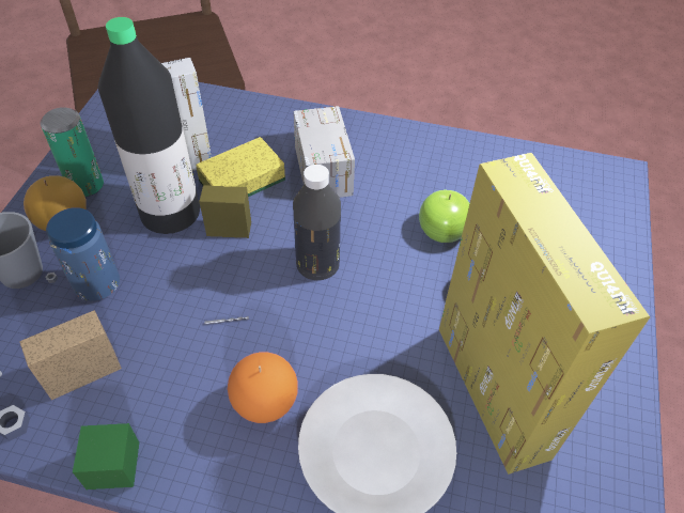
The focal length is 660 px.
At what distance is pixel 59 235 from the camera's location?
2.607 feet

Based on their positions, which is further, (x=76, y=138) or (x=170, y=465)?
(x=76, y=138)

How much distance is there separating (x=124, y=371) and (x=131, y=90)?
0.341 metres

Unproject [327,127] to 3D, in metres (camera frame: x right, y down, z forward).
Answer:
(-0.022, -0.194, 1.000)

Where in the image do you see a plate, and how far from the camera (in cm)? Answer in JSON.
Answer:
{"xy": [377, 447], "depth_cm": 76.3}

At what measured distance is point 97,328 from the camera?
2.501ft

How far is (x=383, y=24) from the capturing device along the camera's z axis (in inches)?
109.69

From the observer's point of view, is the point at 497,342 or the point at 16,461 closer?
the point at 497,342

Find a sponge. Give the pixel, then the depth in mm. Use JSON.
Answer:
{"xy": [244, 168], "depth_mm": 1000}

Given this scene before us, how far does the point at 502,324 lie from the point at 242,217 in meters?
0.414

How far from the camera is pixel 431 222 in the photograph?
92.0 centimetres

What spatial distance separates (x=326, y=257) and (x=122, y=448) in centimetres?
34.1

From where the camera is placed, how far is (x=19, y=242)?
0.910m

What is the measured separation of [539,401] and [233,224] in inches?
19.45

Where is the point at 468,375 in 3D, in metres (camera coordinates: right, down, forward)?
(0.152, 0.143, 0.799)

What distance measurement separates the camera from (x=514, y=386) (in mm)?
677

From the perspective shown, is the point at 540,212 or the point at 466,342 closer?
the point at 540,212

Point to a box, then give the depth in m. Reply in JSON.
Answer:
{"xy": [226, 211], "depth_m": 0.917}

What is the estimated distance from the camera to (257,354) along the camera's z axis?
2.513ft

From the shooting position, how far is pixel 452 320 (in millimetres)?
809

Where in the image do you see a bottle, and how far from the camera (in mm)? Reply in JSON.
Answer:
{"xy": [316, 226], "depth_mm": 827}
